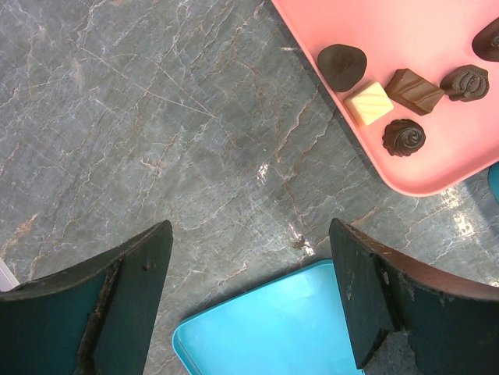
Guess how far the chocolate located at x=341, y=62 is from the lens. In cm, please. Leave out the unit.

21.1

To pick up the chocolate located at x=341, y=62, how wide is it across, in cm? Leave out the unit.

3.0

